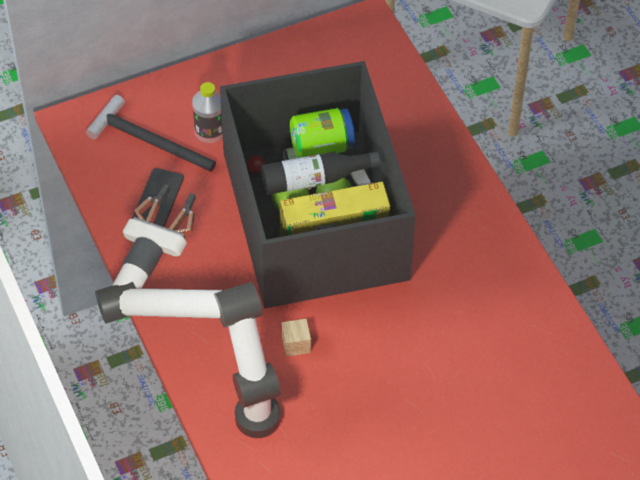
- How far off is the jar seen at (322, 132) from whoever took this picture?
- 3.88 m
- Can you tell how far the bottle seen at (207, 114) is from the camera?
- 3.99 m
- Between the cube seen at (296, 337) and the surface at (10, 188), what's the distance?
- 1.55 m
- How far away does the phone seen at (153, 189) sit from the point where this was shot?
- 3.98 m
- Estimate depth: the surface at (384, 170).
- 3.87 m
